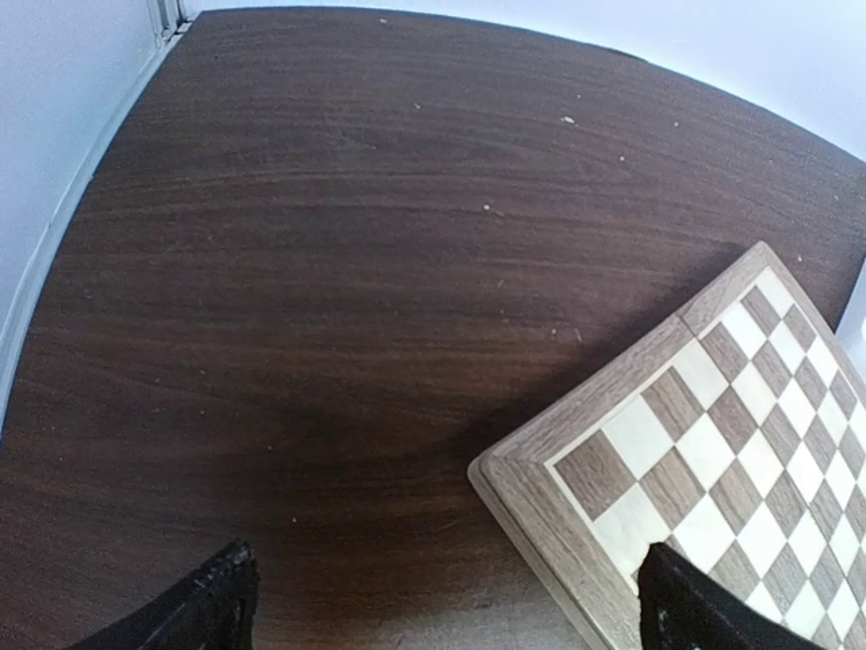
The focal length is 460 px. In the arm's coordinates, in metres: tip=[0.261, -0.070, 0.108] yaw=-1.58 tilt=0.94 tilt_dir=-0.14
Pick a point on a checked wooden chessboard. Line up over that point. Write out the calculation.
Checked wooden chessboard: pixel (713, 443)
Going straight down, the gripper lands at: (410, 571)
Offset right in the picture: about 0.150 m
Offset up in the picture: about 0.053 m
Picture right, in the arm's axes = (cos(yaw), sin(yaw)) = (cos(-1.58), sin(-1.58)) = (-0.009, -1.000)
Picture up, in the arm's axes = (-sin(yaw), cos(yaw)) = (1.000, -0.009)
Move = offset right * picture right + offset up * picture up = 0.150 * (-0.009, -1.000) + 0.053 * (1.000, -0.009) = (0.052, -0.150) m
Target = tip + move = (0.261, -0.070) + (0.052, -0.150) = (0.313, -0.220) m
Length of the move = sqrt(0.052^2 + (-0.150)^2) = 0.159 m
Lined up before moving (within 0.02 m)? 0.159 >= 0.02, so no
